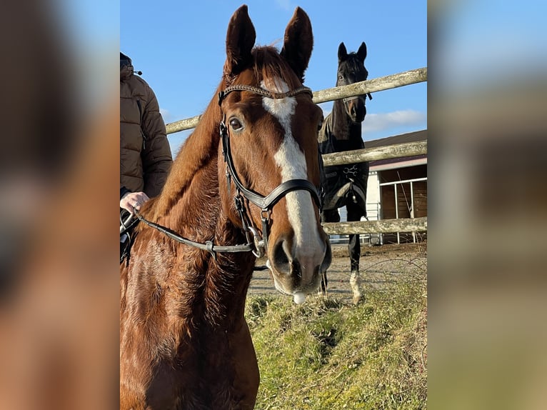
How far off is the wooden fence rail at x=335, y=93 from whoever took this picture? [meters]
About 4.65 meters.
